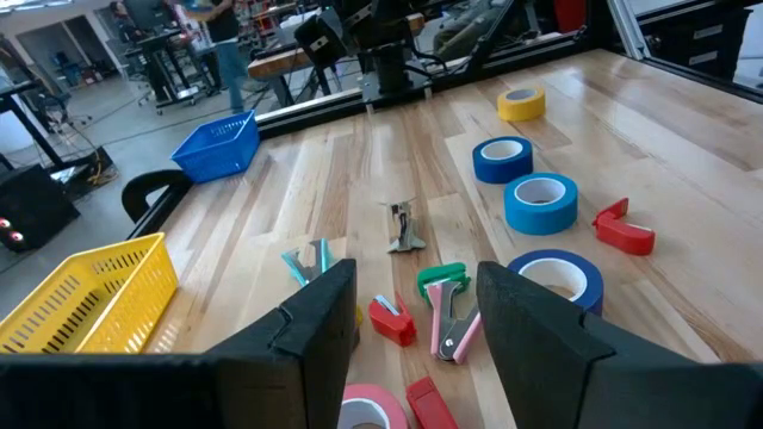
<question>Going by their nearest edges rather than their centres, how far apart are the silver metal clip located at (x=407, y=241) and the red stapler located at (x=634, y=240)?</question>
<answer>14 centimetres</answer>
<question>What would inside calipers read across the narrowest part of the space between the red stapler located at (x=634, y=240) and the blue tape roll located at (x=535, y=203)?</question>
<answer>2 centimetres</answer>
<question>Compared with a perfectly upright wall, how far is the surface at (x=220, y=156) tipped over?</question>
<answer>9 deg</answer>
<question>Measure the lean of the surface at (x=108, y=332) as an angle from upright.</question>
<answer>12 deg</answer>
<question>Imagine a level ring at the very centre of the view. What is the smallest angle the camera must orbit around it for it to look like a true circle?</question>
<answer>57 deg</answer>
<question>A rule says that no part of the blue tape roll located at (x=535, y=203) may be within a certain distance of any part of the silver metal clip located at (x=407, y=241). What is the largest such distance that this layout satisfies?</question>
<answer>8 centimetres</answer>
